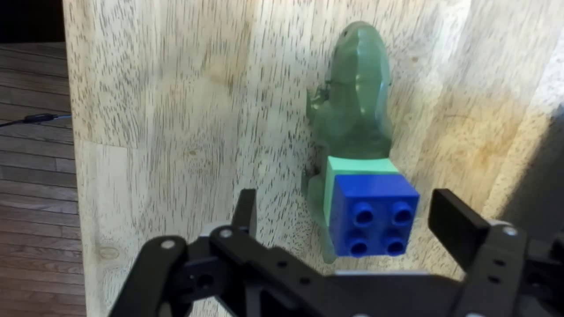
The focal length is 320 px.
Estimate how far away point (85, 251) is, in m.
0.244
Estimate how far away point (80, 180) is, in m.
0.222
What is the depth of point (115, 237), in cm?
23.9
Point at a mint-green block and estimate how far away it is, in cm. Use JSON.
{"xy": [341, 166], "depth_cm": 15.7}
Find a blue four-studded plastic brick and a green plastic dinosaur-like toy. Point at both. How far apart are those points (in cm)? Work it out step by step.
Blue four-studded plastic brick: at (375, 198), depth ≈ 13.2 cm
Green plastic dinosaur-like toy: at (347, 111), depth ≈ 16.4 cm
Gap across the image ≈ 4.1 cm
Depth gap = 16.4 - 13.2 = 3.2 cm
Total distance = √(gap across the image² + depth gap²) = √(4.1² + 3.2²) = 5.2 cm
